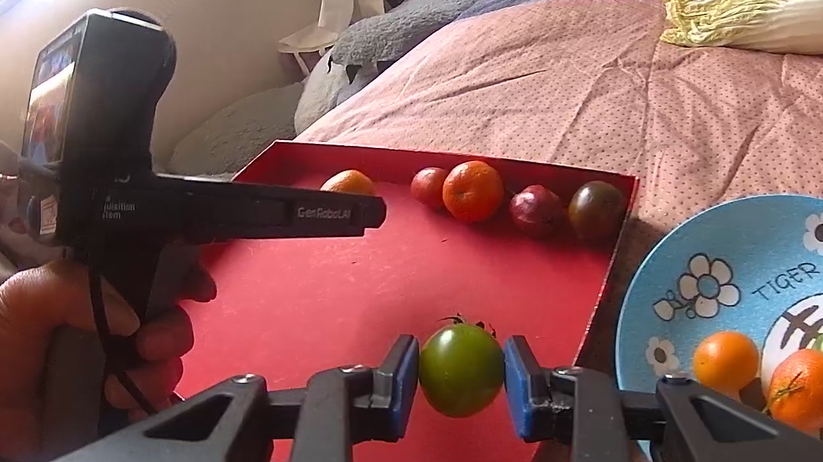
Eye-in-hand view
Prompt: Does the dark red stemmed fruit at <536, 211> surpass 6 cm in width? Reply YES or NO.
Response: NO

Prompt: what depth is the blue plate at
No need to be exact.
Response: About 25 cm

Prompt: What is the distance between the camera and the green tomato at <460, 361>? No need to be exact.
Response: About 12 cm

